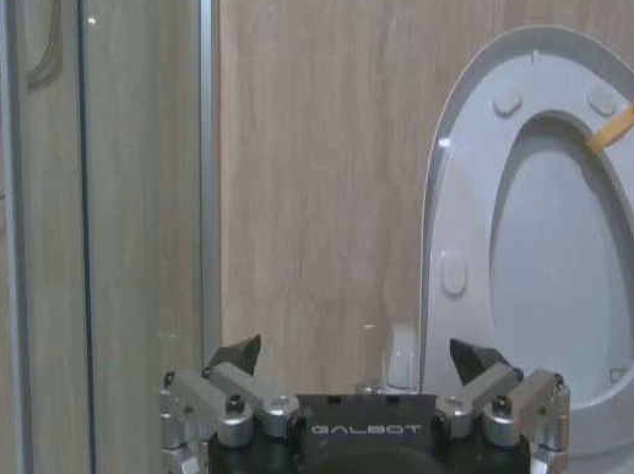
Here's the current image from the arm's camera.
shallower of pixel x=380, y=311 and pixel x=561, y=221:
Pixel x=561, y=221.
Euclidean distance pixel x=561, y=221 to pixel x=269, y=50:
567mm.
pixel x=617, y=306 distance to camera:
501mm.
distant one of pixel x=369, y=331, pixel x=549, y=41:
Pixel x=369, y=331.
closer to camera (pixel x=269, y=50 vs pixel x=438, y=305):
Pixel x=438, y=305.
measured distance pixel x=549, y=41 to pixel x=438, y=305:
335mm.
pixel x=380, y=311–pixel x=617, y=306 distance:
382mm.
